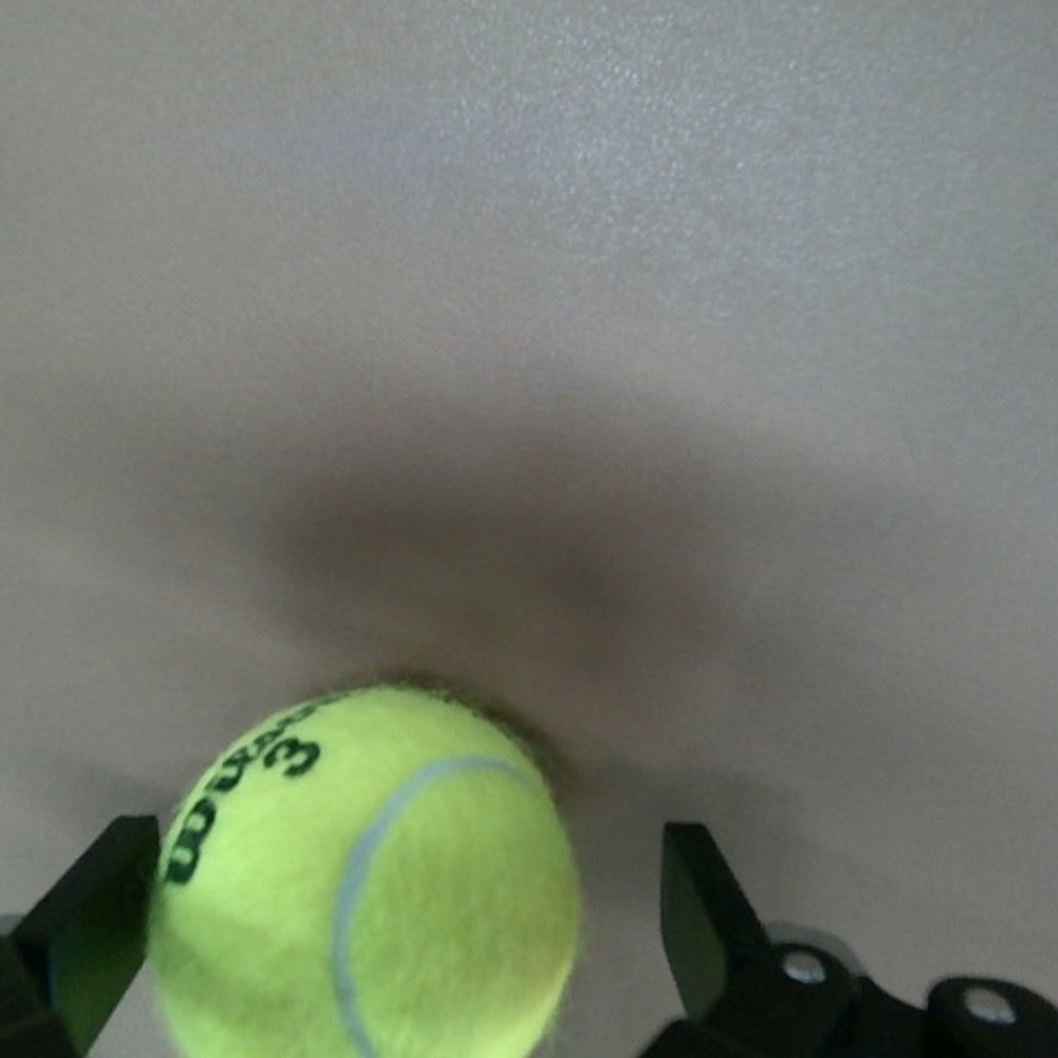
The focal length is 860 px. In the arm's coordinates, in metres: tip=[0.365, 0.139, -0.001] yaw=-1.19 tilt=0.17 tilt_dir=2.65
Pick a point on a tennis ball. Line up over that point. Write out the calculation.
Tennis ball: at (369, 893)
Spot straight below the gripper: (424, 826)
Gap right in the picture ≈ 0.002 m
Gap up in the picture ≈ 0.022 m (measured in the arm's xy plane; from this camera angle, the point appears below the landing spot)
Picture right, in the arm's axes = (cos(yaw), sin(yaw)) = (cos(-1.19), sin(-1.19)) = (0.372, -0.928)
Picture up, in the arm's axes = (-sin(yaw), cos(yaw)) = (0.928, 0.372)
Move = gap right × picture right + gap up × picture up = 0.002 × (0.372, -0.928) + 0.022 × (0.928, 0.372) = (0.021, 0.006) m
Target = tip + move = (0.365, 0.139) + (0.021, 0.006) = (0.386, 0.145) m
Length of the move = √(0.021² + 0.006²) = 0.022 m
Lined up to begin with (within 0.02 m)? 0.022 ≥ 0.02, so no
